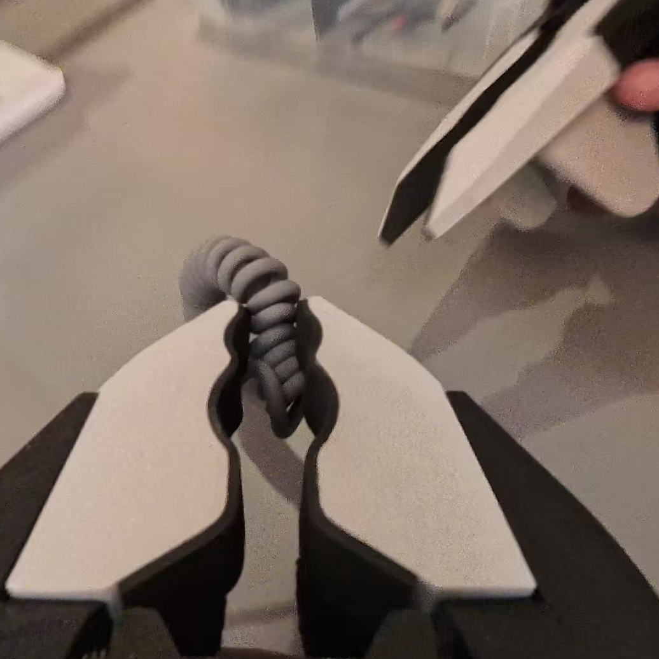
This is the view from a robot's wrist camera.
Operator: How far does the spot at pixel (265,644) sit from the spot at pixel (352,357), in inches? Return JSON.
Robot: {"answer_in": 5.2}
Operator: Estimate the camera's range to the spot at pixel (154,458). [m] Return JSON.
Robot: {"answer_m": 0.077}
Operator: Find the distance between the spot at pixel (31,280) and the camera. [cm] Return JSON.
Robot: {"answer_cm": 29.6}
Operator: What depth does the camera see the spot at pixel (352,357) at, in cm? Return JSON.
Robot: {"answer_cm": 10.4}
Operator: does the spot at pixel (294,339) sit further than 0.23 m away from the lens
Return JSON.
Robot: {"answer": false}
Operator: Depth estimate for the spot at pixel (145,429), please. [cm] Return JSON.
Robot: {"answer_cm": 8.3}
